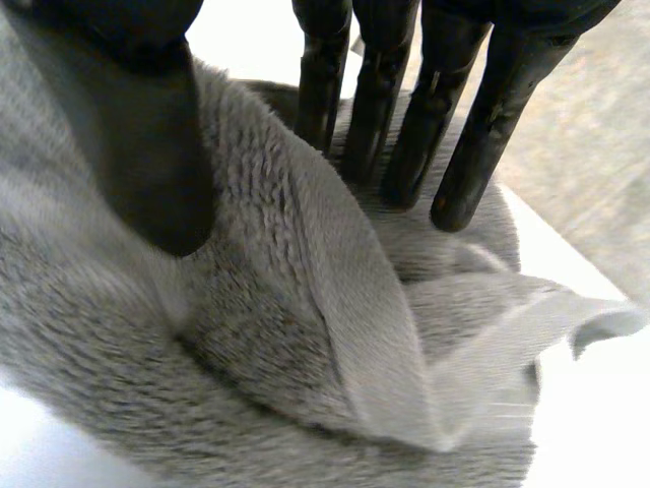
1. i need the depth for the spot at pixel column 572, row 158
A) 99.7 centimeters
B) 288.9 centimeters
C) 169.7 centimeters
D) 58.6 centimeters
D
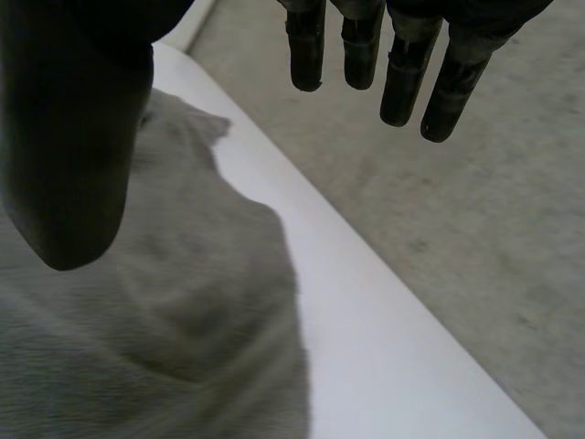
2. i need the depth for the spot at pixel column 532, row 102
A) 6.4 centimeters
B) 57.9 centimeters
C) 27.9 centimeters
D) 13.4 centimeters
B
